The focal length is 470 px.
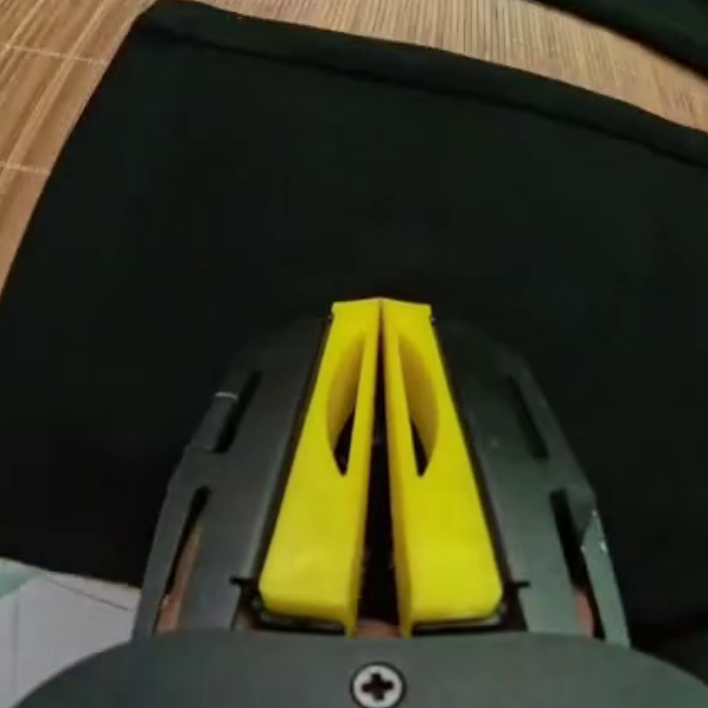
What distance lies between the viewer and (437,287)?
8.08 inches

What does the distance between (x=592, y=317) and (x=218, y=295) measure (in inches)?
6.76

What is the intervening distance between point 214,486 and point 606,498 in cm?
17.9

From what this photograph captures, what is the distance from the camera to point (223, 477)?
7.8cm

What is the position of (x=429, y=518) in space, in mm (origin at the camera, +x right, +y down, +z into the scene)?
(12, 27, 73)

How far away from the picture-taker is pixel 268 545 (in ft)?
0.230

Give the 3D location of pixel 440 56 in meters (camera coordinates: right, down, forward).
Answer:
(0.049, -0.170, 0.236)

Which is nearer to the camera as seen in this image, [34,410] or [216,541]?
[216,541]

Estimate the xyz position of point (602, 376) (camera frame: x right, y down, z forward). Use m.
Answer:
(0.114, 0.012, 0.199)

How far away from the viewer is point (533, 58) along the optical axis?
0.842ft

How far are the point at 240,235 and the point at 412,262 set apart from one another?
79mm

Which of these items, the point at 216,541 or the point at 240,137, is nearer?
the point at 216,541

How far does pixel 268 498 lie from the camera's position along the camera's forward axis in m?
0.075

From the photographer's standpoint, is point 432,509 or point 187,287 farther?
point 187,287

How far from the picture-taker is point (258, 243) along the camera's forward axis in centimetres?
20.7

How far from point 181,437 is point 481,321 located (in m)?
0.137

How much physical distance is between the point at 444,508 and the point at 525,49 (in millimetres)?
306

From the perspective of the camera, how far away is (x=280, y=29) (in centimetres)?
23.7

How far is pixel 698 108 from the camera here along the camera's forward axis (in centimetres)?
25.4

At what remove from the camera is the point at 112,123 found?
0.215 meters

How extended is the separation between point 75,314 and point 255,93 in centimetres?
14.4
